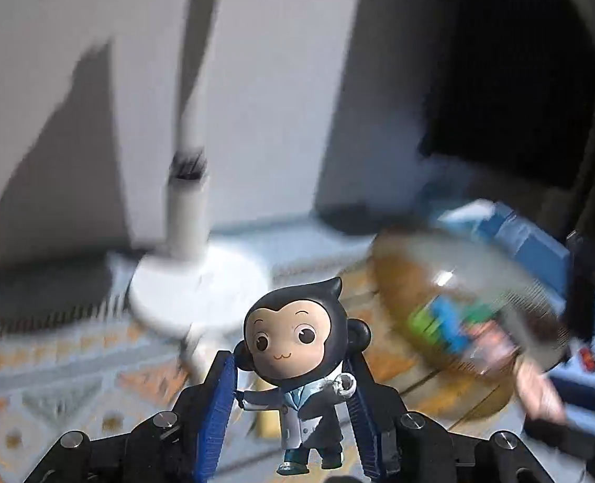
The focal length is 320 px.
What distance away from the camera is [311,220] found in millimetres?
506

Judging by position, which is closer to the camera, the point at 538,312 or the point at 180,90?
the point at 180,90

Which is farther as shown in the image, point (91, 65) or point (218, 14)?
point (218, 14)

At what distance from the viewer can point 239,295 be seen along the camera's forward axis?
0.329 metres

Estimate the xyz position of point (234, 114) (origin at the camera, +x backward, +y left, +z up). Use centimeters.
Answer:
(-36.4, 7.4, 15.5)

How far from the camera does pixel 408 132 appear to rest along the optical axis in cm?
50.8

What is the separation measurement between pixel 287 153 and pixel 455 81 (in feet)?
0.839

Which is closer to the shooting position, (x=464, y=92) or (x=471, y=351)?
(x=471, y=351)

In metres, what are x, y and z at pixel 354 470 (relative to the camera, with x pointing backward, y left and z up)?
(-0.199, -0.046, -0.174)

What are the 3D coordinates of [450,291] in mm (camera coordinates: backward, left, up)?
(-423, -220, -68)

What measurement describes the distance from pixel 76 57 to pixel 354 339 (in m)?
0.363

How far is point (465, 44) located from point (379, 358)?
0.413 metres

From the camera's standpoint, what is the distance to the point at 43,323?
25.6 centimetres

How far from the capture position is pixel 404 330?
270mm

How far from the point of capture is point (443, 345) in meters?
0.288

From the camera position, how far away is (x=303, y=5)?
12.58 inches

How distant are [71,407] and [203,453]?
22.5 cm

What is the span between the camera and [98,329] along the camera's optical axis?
270mm

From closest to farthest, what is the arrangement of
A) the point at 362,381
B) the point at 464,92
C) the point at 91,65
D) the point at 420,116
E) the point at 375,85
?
the point at 362,381 < the point at 91,65 < the point at 464,92 < the point at 375,85 < the point at 420,116

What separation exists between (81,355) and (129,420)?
0.289ft

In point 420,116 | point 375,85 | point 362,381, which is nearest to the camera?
point 362,381

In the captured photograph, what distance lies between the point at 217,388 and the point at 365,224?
1.549 ft

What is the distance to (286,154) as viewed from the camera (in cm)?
42.8
